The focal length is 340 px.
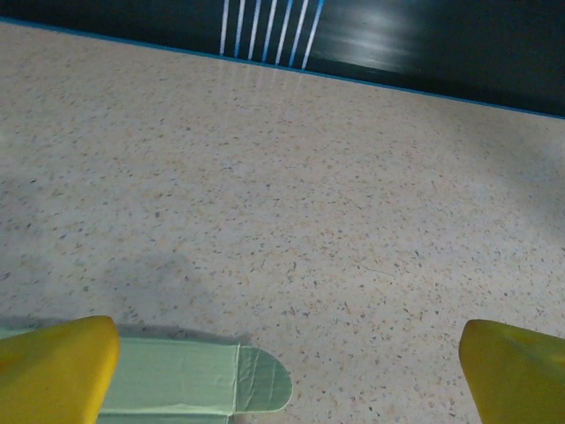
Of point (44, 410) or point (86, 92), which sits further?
point (86, 92)

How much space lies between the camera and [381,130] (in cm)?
39.7

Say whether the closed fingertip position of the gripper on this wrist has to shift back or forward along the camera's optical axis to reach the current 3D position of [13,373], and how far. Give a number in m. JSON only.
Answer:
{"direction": "back", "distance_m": 0.031}

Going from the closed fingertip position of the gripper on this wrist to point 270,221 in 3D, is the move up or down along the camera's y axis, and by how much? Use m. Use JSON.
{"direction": "up", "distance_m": 0.026}

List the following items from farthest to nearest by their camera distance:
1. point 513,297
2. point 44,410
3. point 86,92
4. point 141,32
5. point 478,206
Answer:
point 141,32 > point 478,206 > point 86,92 > point 513,297 > point 44,410

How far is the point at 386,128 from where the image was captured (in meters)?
0.402

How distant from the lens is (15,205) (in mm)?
235

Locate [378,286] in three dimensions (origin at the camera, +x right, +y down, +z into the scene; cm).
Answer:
(7.2, 5.7, 25.9)

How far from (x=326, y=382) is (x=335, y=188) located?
6.61 inches

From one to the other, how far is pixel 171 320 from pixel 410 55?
1.500ft

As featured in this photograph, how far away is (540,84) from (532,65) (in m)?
0.043

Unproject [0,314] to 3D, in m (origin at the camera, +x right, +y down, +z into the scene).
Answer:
(-0.158, 0.058, 0.191)

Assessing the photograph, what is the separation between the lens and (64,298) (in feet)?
0.668

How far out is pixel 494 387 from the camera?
0.078 metres

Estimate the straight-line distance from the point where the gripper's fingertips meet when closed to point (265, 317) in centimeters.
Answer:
13.6

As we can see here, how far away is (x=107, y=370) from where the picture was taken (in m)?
0.089

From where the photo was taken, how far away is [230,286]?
232 millimetres

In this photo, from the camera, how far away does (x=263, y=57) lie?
455 millimetres

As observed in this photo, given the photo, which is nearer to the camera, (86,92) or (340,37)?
(86,92)

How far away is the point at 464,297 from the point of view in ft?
0.888

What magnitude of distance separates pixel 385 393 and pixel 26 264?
0.236 meters

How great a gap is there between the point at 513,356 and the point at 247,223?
0.212 metres

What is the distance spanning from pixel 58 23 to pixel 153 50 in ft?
0.410

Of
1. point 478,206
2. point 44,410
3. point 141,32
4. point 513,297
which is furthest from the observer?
point 141,32

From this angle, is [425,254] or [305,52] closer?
[425,254]

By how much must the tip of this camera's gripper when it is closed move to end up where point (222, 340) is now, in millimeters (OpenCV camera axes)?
(-38, 44, 116)

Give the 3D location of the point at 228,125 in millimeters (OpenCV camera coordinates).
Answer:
(-54, -85, 340)
